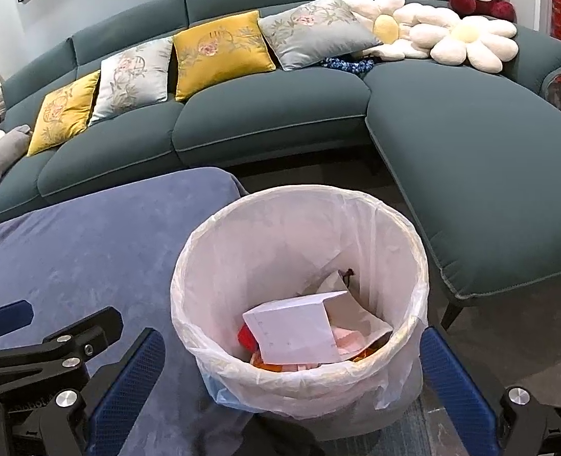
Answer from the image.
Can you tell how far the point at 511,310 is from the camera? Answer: About 72.3 cm
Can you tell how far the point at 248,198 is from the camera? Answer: About 38.1 cm
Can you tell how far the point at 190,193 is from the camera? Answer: About 58.8 cm
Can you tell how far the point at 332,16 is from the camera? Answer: About 111.8 cm
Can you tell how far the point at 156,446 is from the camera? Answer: About 25.9 cm
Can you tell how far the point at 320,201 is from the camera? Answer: About 38.7 cm
